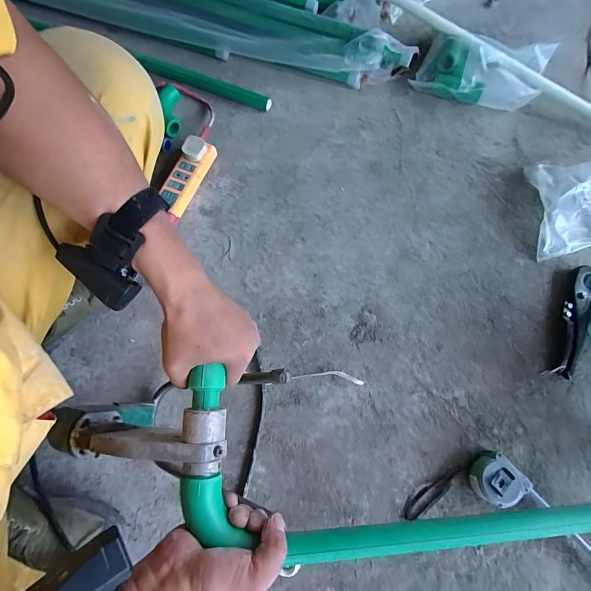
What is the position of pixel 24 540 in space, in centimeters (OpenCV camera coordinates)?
(-33.1, 30.0, 41.7)

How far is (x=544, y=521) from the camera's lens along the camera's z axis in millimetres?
346

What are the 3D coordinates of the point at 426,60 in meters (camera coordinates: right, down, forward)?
(0.255, -0.460, 0.684)

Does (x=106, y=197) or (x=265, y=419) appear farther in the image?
(x=265, y=419)

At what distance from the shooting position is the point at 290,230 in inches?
24.50

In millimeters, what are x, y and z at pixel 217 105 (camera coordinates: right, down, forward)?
(-159, -387, 710)

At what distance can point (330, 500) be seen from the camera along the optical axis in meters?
0.487

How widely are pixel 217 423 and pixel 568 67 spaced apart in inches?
36.99

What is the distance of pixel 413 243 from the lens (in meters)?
0.612

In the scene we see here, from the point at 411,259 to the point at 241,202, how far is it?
0.324 meters

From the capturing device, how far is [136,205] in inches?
11.06

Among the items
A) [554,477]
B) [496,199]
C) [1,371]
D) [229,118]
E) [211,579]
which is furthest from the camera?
[229,118]

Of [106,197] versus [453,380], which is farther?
[453,380]

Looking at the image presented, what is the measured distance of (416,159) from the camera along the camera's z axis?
65.6 cm

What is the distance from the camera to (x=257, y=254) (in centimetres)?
61.4

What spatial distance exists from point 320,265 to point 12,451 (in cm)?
47.3

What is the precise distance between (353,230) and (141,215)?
0.419 meters

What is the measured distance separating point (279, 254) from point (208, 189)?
19.4 centimetres

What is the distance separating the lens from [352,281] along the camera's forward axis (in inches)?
23.37

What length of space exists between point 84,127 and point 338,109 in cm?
56.6

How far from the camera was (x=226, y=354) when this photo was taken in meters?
0.316

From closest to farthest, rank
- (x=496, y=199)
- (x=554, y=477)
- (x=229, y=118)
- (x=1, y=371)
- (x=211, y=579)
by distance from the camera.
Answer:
(x=1, y=371) → (x=211, y=579) → (x=554, y=477) → (x=496, y=199) → (x=229, y=118)

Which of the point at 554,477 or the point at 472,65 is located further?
the point at 472,65
